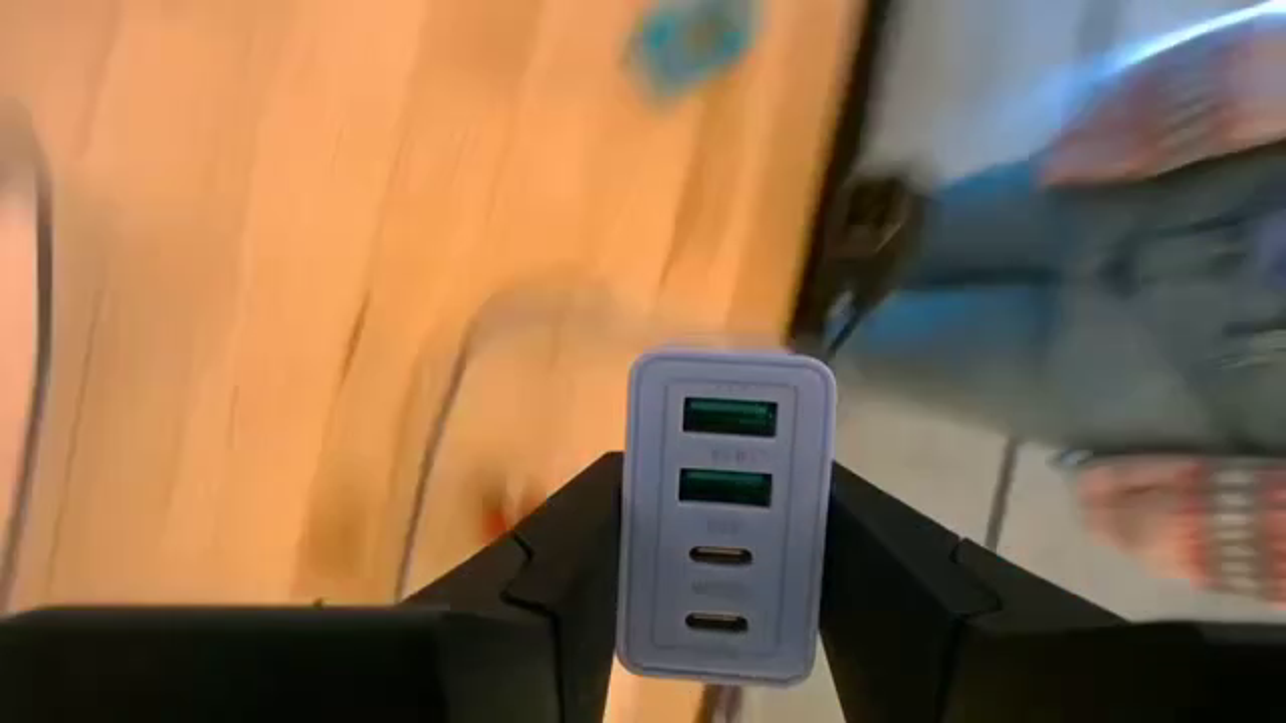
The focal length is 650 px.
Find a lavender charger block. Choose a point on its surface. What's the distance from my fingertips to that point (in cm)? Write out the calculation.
Where the fingertips would meet: at (709, 482), depth: about 11.0 cm
Lavender charger block: at (724, 511), depth: about 8.7 cm
Forward = object depth - fingertip depth = 8.7 - 11.0 = -2.3 cm
Right of the fingertips: about 0.0 cm
Down from the fingertips: about 0.0 cm
Straight-line distance = sqrt(forward^2 + right^2 + down^2) = sqrt((-2.3)^2 + 0.0^2 + 0.0^2) = 2.3 cm
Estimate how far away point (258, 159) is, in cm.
24.8
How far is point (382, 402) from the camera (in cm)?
28.0
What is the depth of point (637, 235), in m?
0.335
